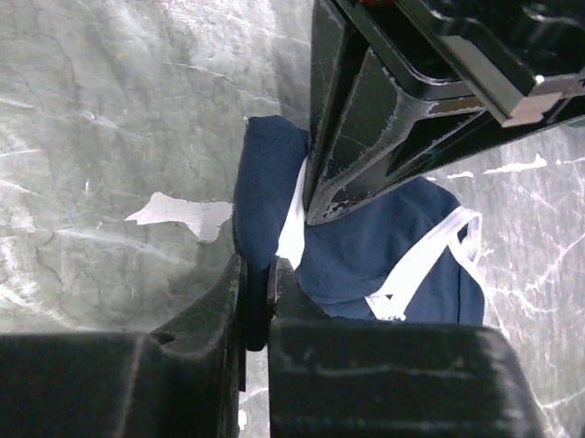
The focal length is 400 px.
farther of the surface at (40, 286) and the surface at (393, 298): the surface at (393, 298)
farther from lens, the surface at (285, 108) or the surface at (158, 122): the surface at (285, 108)
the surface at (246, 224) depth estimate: 147 mm
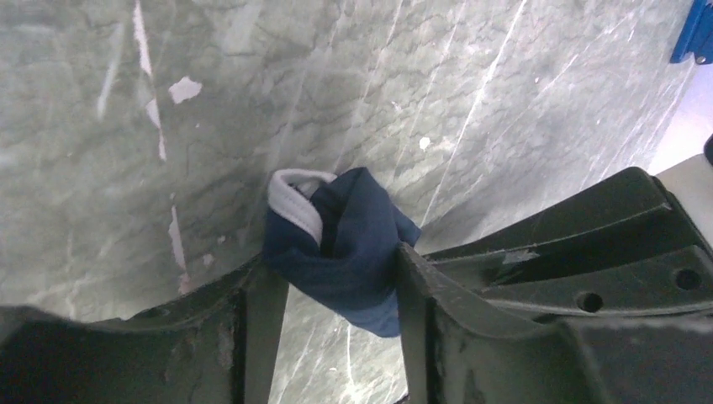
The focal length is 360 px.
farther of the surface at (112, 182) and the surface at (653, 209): the surface at (653, 209)
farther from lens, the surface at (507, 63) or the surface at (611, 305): the surface at (507, 63)
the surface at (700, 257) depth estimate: 135 mm
